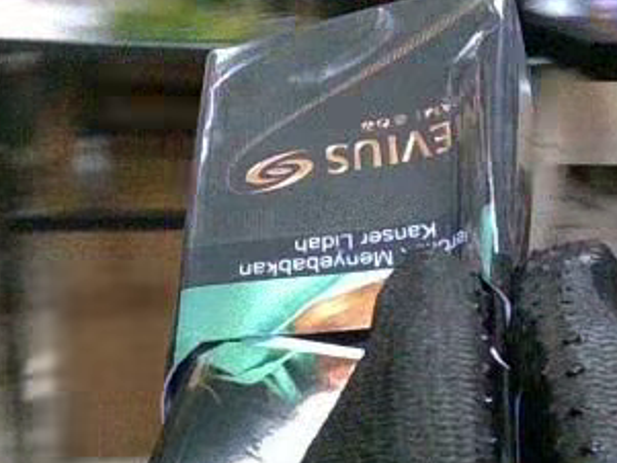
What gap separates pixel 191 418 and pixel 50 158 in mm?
1059

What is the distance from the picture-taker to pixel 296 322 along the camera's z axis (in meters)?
0.120

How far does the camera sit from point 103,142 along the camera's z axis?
1.105 metres

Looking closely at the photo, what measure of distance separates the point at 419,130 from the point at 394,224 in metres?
0.018

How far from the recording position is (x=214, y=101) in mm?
155

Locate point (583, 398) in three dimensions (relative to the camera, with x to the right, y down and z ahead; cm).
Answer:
(2.2, 1.3, 6.5)

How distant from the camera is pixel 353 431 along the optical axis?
0.210 ft

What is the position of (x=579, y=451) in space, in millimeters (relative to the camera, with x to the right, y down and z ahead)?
(20, 17, 61)

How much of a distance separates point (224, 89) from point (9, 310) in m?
1.001

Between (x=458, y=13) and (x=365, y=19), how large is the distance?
0.019 metres

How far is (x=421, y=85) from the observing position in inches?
5.33

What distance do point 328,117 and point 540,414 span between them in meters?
0.085

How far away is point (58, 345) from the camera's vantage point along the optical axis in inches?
49.13

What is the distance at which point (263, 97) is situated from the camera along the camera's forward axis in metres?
0.150

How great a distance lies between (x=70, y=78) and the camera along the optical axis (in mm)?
1067

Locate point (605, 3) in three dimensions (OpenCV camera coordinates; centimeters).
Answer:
(40.4, -31.2, 108.2)

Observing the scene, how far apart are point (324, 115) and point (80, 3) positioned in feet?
2.996

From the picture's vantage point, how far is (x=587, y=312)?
0.249 feet
